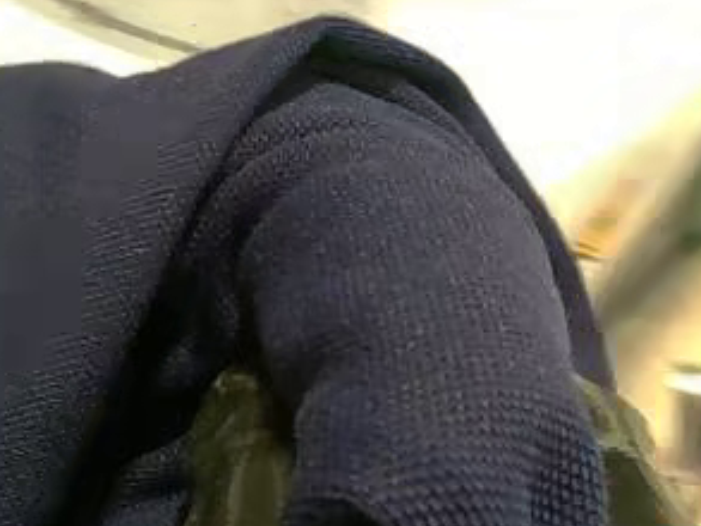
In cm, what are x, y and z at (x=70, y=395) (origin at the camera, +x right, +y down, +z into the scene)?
(-2.8, 1.3, 9.4)

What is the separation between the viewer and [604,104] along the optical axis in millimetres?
356

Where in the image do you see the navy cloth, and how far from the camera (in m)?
(27, 479), 0.092 m

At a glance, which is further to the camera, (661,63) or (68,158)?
(661,63)

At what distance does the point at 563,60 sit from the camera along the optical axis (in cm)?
33.7

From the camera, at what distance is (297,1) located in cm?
25.6

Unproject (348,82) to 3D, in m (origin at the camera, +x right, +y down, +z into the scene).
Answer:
(0.000, -0.020, 0.109)

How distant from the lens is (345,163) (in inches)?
3.52

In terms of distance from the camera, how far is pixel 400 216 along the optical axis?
7.9 centimetres

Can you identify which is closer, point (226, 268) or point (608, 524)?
point (608, 524)

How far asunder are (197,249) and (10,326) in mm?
21

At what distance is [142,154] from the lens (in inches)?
4.16

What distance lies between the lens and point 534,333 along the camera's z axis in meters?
0.07

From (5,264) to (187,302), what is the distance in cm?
2.2

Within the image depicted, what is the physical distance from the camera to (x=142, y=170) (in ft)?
0.34

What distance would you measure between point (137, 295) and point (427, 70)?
0.04m

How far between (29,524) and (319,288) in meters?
0.04

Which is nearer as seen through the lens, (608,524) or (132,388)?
(608,524)
